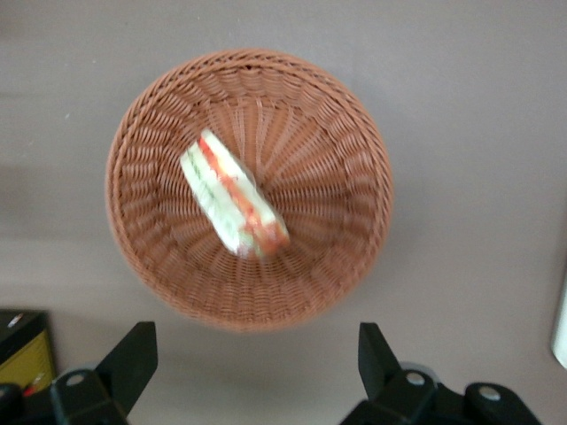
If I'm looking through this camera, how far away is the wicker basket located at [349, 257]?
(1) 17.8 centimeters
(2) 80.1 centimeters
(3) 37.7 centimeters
3

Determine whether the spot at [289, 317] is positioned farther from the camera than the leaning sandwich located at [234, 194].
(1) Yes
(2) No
1

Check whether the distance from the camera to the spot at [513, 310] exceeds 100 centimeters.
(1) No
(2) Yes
1

